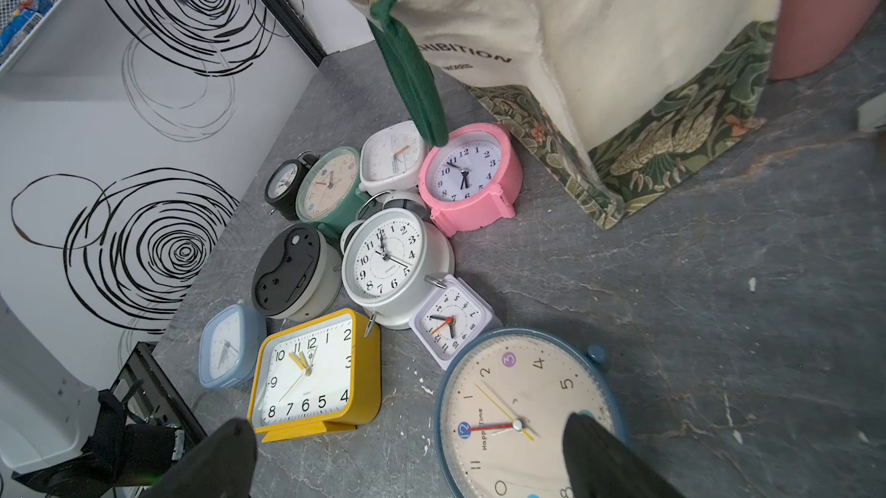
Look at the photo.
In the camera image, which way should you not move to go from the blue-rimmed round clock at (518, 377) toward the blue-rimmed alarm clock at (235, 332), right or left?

right

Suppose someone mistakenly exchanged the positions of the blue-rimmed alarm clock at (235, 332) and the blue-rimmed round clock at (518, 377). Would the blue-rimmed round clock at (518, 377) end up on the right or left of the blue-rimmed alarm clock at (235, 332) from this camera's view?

left

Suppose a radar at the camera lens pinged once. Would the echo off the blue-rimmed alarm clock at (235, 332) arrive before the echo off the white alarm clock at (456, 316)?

no

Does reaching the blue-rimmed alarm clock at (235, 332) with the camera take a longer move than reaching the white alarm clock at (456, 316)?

yes

